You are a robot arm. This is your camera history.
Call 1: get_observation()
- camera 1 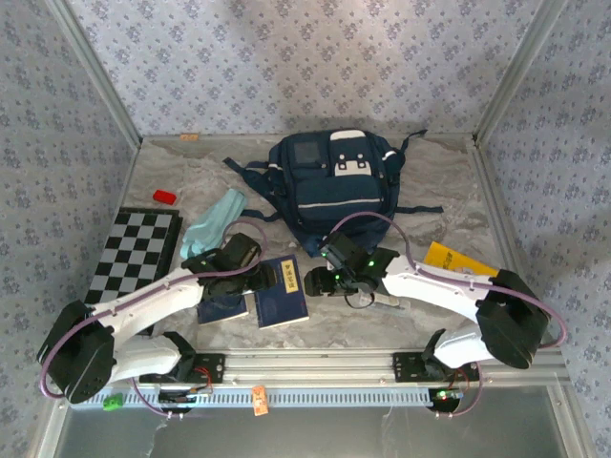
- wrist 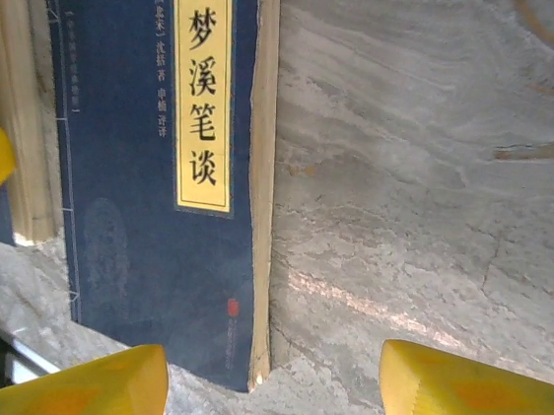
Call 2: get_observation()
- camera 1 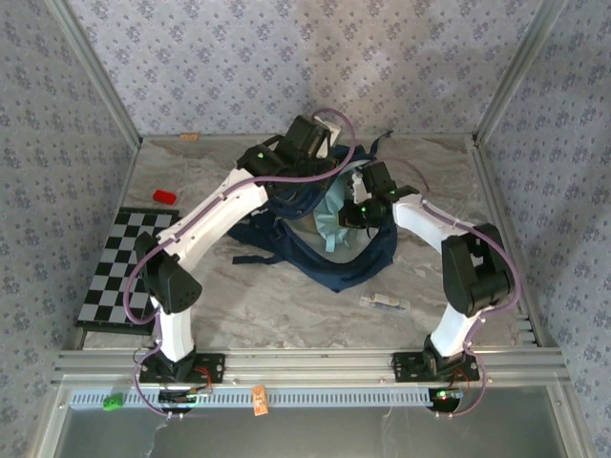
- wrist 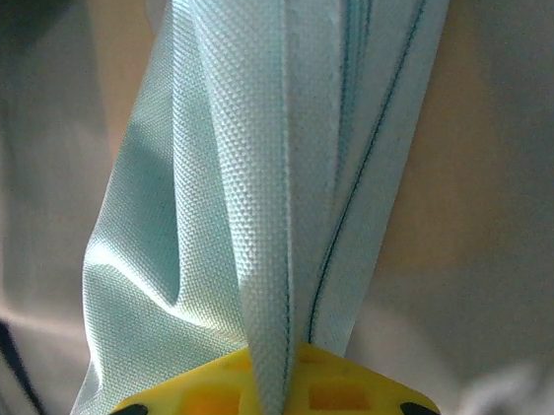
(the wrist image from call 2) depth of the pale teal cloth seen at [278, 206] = 7.2 centimeters
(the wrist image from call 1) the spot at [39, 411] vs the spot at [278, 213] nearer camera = the spot at [39, 411]
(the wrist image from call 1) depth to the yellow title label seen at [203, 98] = 15.7 centimeters
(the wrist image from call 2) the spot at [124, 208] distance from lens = 11.3 centimeters
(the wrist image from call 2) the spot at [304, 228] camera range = 7.4 centimeters
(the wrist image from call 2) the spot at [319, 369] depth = 7.5 centimeters
